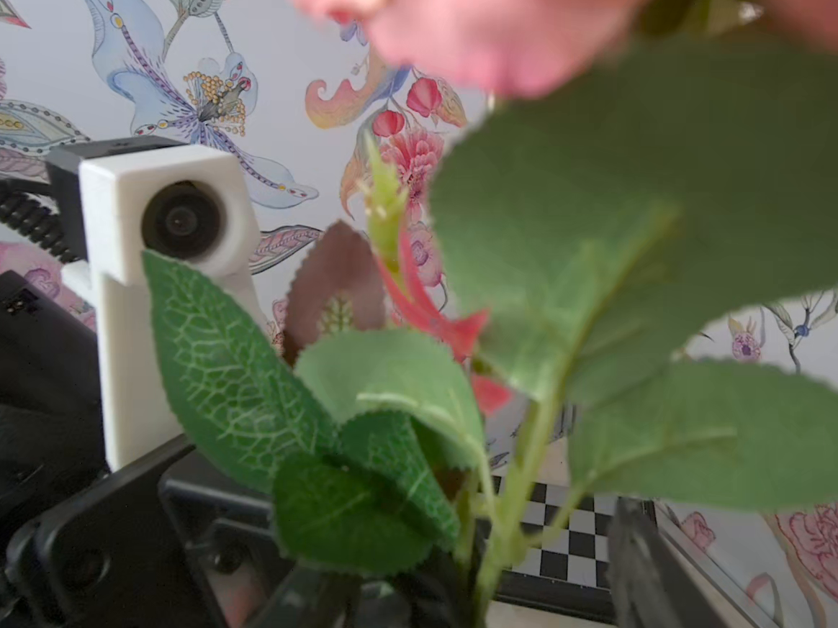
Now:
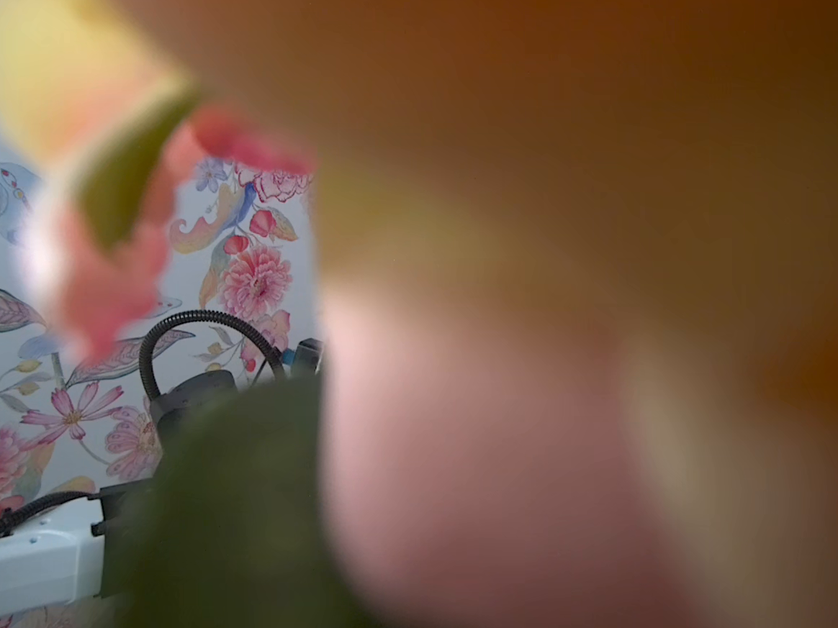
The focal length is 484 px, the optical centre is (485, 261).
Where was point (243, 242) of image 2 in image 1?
[397, 122]
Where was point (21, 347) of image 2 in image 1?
hidden
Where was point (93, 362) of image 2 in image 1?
hidden
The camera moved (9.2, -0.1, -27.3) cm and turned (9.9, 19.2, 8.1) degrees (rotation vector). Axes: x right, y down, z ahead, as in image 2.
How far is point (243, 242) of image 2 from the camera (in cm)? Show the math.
Match in image 1: (397, 122)
Lens distortion: small, but non-square pixels can throw off triangulation
Estimated depth ≈ 83.0 cm
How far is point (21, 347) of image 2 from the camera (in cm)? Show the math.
Match in image 1: hidden, so can't triangulate
Estimated depth ≈ 62.5 cm
